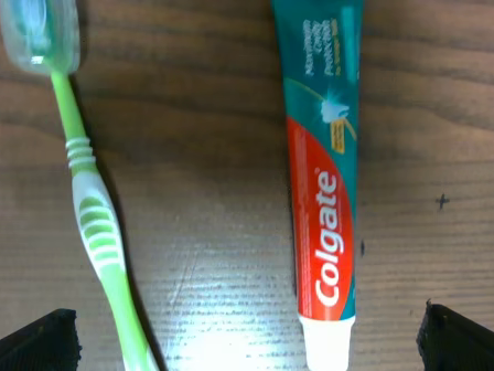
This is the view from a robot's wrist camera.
What's the straight-line gap from fingertip to the toothbrush at [39, 21]?
=> 4.2 inches
How deep is the toothpaste at [319, 25] relative to the fingertips, in the gripper's pointing direction?
=> 2.6 inches
What planar nudge makes the fingers point straight at the toothpaste at [319, 25]?
=> Right 1.1 inches, up 2.8 inches
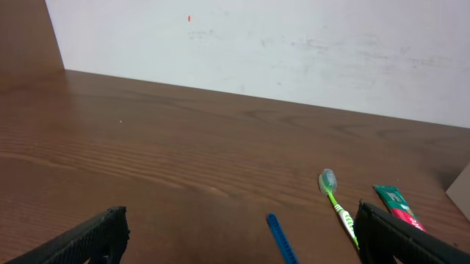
What's the straight-line gap from fingertip to the toothbrush at [327, 179]?
=> 11.1 inches
How deep is the toothpaste at [389, 193] relative to the fingertips, in the gripper's pointing direction?
=> 7.8 inches
